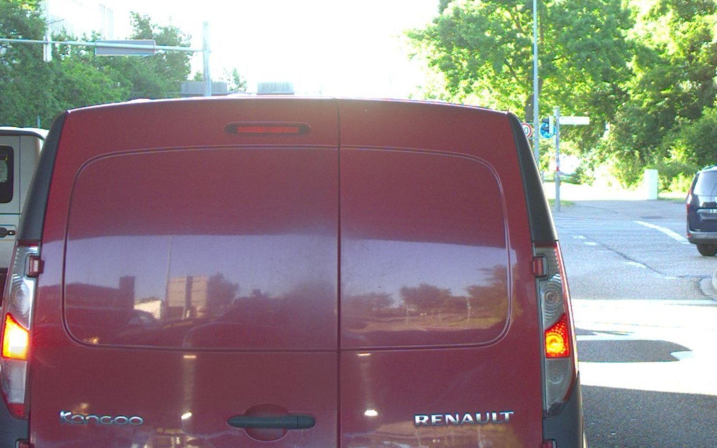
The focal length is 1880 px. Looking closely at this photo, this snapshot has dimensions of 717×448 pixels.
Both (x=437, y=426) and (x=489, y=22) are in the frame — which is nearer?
(x=437, y=426)

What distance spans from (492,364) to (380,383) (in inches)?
12.2

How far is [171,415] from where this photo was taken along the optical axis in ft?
16.6

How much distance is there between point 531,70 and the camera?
7508 cm

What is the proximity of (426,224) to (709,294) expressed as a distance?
19.3 metres

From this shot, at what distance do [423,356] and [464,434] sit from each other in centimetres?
24

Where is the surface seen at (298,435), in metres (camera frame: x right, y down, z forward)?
(-0.16, 0.56, 5.05)

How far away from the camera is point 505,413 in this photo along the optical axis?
513cm

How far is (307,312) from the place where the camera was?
16.6 ft

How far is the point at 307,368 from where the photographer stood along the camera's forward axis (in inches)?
199

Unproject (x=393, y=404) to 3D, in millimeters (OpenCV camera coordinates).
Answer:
(95, 485, 5084)

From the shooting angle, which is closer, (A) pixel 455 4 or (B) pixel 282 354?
(B) pixel 282 354

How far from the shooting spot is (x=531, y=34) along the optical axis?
7293cm

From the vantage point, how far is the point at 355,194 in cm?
510

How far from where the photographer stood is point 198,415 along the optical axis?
506 centimetres

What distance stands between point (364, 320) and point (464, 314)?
27cm

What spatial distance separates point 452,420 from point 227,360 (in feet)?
2.06

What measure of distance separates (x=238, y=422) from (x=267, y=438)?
91 mm

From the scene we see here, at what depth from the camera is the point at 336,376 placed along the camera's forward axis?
5.07 meters

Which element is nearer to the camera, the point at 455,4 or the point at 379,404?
the point at 379,404

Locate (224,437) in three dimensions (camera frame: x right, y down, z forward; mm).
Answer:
(-358, 568, 5041)
